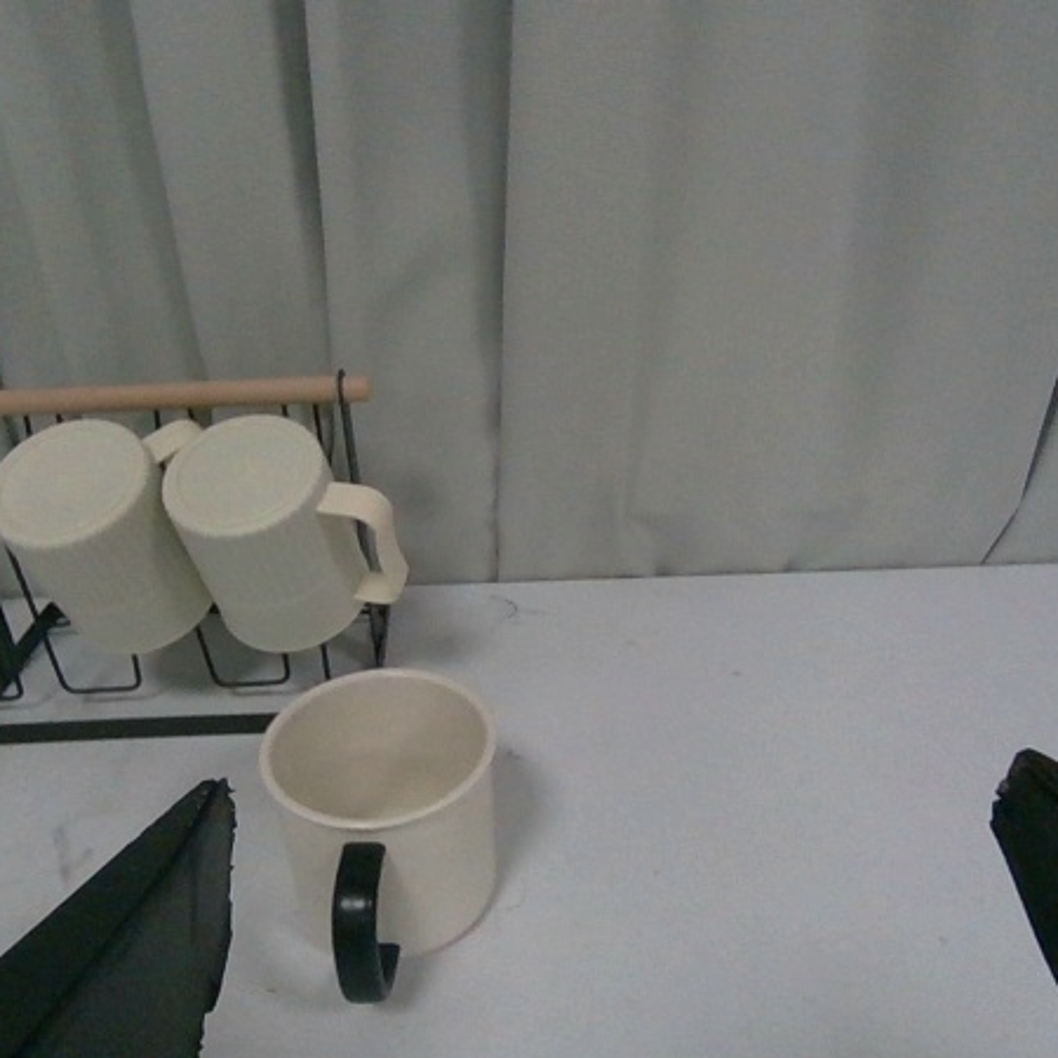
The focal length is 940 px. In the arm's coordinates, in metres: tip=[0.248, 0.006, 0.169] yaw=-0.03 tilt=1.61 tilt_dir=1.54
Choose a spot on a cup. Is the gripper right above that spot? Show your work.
Cup: at (377, 758)
Where the gripper would land: below the picture
Error right in the picture ≈ -0.074 m
Error up in the picture ≈ 0.268 m
Picture right, in the arm's axes = (cos(yaw), sin(yaw)) = (cos(-0.03), sin(-0.03)) = (1.000, -0.030)
Picture up, in the arm's axes = (-sin(yaw), cos(yaw)) = (0.030, 1.000)
Move = error right × picture right + error up × picture up = -0.074 × (1.000, -0.030) + 0.268 × (0.030, 1.000) = (-0.066, 0.270) m
Goal = tip + move = (0.248, 0.006) + (-0.066, 0.270) = (0.182, 0.276) m
Length of the move = √((-0.066)² + 0.270²) = 0.278 m
Lined up (within 0.02 m)? 0.278 ≥ 0.02, so no
